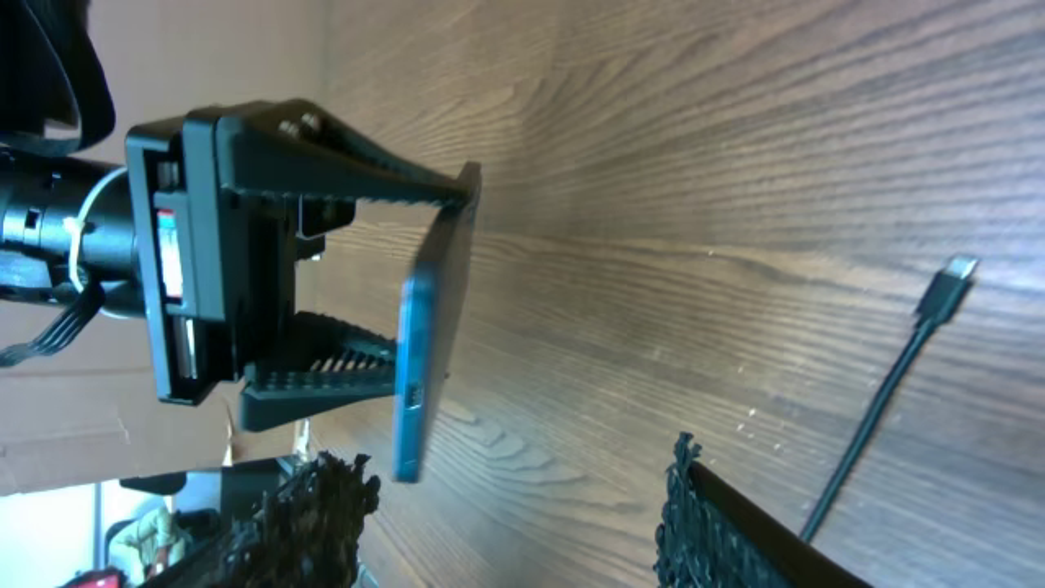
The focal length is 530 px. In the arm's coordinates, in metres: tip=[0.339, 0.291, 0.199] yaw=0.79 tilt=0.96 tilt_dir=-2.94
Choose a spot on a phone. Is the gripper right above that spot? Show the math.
Phone: at (431, 327)
Where the gripper would land: (883, 387)
Gap right in the picture ~ -0.054 m
Gap up in the picture ~ 0.027 m
Picture right, in the arm's axes = (cos(yaw), sin(yaw)) = (cos(0.79), sin(0.79)) = (0.704, 0.710)
Picture up, in the arm's axes = (-sin(yaw), cos(yaw)) = (-0.710, 0.704)
Move = gap right * picture right + gap up * picture up = -0.054 * (0.704, 0.710) + 0.027 * (-0.710, 0.704) = (-0.057, -0.019) m
New position = tip + move = (0.339, 0.291) + (-0.057, -0.019) = (0.282, 0.272) m
Length of the move = sqrt((-0.057)**2 + (-0.019)**2) = 0.060 m
Lined up (within 0.02 m)? 0.060 >= 0.02, so no
